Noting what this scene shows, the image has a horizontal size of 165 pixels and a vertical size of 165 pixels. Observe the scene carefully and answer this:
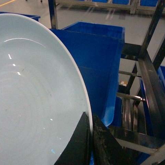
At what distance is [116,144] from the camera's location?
0.229 ft

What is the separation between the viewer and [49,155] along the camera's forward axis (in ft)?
0.363

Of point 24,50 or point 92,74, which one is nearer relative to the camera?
point 24,50

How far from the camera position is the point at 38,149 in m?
0.115

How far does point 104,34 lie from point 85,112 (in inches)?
38.86

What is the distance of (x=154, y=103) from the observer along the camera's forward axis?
54.9cm

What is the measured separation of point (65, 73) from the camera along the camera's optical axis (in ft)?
0.345

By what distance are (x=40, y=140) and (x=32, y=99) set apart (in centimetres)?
3.6

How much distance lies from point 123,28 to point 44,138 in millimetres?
956

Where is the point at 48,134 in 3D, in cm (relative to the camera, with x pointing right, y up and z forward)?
(-2.9, -4.4, 11.4)

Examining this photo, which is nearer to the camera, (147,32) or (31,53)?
(31,53)

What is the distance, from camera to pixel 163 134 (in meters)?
0.419

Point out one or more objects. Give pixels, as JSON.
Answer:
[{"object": "blue tray", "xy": [96, 82]}]

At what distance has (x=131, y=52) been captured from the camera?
98.4cm

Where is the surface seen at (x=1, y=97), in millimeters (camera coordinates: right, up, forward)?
(-80, -15, 132)

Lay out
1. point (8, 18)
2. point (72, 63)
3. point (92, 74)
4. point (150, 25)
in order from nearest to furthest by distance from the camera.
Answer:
point (72, 63) → point (8, 18) → point (92, 74) → point (150, 25)

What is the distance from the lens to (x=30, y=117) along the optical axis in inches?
4.72

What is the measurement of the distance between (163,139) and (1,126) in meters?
0.429
